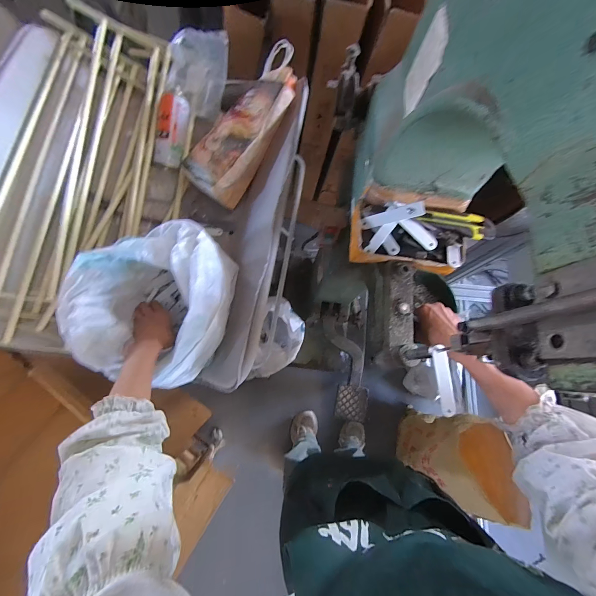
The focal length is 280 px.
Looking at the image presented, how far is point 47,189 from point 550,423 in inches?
38.33

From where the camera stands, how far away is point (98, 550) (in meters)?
0.222

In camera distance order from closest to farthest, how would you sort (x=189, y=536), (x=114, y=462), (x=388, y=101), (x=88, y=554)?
(x=88, y=554), (x=114, y=462), (x=388, y=101), (x=189, y=536)

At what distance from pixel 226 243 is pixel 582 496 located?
2.267 ft

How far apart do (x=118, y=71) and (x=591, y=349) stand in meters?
1.013

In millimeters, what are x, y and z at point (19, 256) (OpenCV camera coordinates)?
(-575, -86, 580)

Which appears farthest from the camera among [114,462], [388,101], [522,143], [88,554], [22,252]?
[22,252]

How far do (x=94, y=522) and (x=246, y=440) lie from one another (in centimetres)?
114.7

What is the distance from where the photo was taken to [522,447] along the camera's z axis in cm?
35.1

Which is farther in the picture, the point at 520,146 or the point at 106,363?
the point at 106,363

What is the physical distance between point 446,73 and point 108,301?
580 mm

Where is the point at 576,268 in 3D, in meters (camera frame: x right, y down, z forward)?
(0.151, -0.016, 0.152)

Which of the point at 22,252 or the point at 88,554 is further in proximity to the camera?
the point at 22,252

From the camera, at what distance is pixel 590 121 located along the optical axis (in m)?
0.154

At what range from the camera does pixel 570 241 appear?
0.525ft

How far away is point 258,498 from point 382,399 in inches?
27.10

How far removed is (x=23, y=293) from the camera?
0.560 meters

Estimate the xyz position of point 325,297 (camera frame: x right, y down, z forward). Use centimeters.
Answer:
(10.1, -0.2, 105.6)

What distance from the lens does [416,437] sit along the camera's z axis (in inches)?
46.31

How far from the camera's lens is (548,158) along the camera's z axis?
0.178 metres

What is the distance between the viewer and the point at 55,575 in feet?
0.708

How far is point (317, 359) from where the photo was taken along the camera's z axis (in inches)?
49.95
